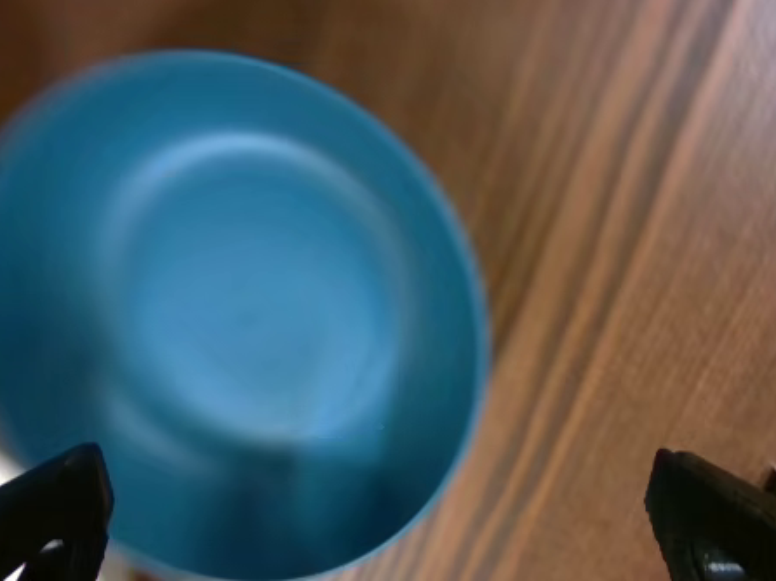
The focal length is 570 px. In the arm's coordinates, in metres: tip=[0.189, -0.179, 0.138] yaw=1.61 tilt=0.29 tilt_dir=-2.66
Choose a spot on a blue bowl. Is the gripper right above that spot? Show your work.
Blue bowl: pixel (218, 313)
Spot straight below the gripper: (438, 297)
Gap right in the image ≈ -0.102 m
Gap up in the image ≈ -0.015 m
Image right, in the arm's axes = (cos(yaw), sin(yaw)) = (cos(1.61), sin(1.61)) = (-0.039, 0.999)
Image up, in the arm's axes = (-sin(yaw), cos(yaw)) = (-0.999, -0.039)
Move = gap right × image right + gap up × image up = -0.102 × (-0.039, 0.999) + (-0.015) × (-0.999, -0.039) = (0.019, -0.101) m
Goal = tip + move = (0.189, -0.179) + (0.019, -0.101) = (0.208, -0.280) m
Length of the move = √(0.019² + (-0.101)²) = 0.103 m
Lined up (within 0.02 m)? 0.103 ≥ 0.02, so no
